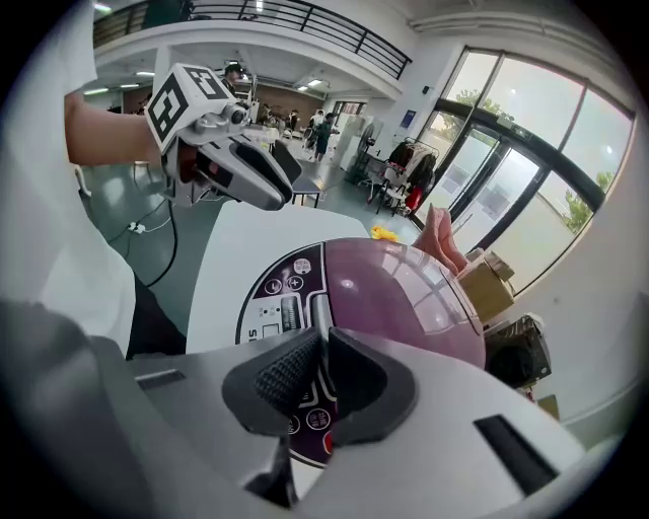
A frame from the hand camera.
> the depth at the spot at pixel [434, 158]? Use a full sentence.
The distance from the camera to the spot at pixel [434, 158] comes out to 2.27 meters.
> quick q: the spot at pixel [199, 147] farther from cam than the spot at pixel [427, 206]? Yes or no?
no
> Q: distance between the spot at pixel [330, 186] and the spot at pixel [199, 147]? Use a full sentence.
distance from the spot at pixel [330, 186] to the spot at pixel [199, 147] is roughly 3.28 meters
